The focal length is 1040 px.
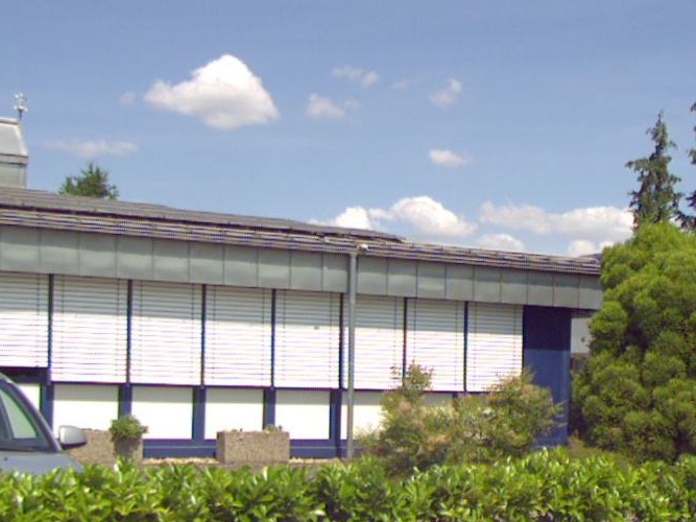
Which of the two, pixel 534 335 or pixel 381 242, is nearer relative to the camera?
pixel 381 242

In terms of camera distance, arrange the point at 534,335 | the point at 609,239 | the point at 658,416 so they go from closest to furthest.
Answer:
the point at 658,416, the point at 609,239, the point at 534,335

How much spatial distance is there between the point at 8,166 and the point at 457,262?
10561mm

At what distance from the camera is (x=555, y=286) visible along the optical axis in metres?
17.7

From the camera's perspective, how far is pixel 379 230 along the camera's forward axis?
17046mm

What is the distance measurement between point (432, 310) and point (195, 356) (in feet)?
13.4

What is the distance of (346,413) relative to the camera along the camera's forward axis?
651 inches

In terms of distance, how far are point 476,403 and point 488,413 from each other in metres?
0.22

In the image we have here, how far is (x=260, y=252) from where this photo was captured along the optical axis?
621 inches

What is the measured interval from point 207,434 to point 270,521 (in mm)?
10869

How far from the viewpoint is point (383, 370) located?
1676 cm

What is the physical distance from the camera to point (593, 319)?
15.3 meters

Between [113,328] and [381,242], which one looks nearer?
[113,328]

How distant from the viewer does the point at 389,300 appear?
55.6ft

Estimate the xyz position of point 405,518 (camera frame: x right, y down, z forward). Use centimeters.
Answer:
(32, 134, 550)

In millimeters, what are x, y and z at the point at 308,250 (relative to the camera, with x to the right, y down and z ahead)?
(-603, -150, 16068)

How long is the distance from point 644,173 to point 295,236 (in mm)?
9222

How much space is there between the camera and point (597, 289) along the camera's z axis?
1810cm

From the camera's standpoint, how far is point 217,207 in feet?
62.7

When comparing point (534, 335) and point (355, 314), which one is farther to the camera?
point (534, 335)

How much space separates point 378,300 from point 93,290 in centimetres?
454

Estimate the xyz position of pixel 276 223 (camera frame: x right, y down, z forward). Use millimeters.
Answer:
(-1136, -545, 16611)

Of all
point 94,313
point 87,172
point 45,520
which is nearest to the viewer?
point 45,520
